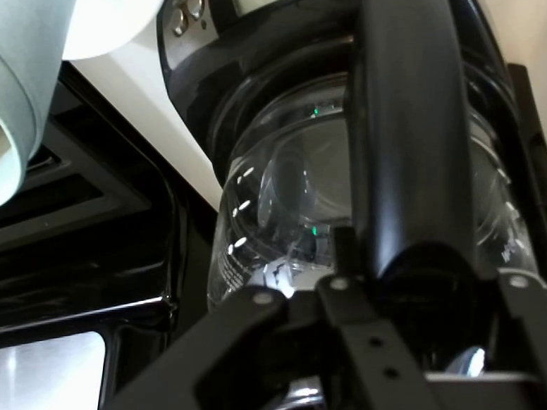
What is the distance between the camera and the black handle at (416, 117) (cm)? A rough figure will do. Spell it out.
Answer: thirteen centimetres
Guess how far the spot at (463, 365) is from the lens. Report lengths in cm. A rough figure will do. Spell it out.
Answer: fourteen centimetres
how far away is the spot at (29, 398) from the camera in this shot
Report lengths in cm. A rough figure will do. Spell it out.
Answer: thirty-four centimetres
So how far away from us is the spot at (304, 311) in this picture (cm)? A rough figure will do. Spell it out.
Answer: twelve centimetres
Estimate the distance between the camera and the spot at (370, 39). Report lengths in cm. A rough figure will do. Spell it out.
Answer: fifteen centimetres
Compare the depth of the spot at (5, 168) and the spot at (84, 351). Which is farther?
Answer: the spot at (84, 351)
Distance of the spot at (536, 85) from the lens (cm)? A rough figure will do. Spell it out.
Answer: thirty centimetres
How far from the spot at (536, 85) is the spot at (5, 168) (cm)? A rough figure will do. Spell it out.
Answer: twenty-eight centimetres
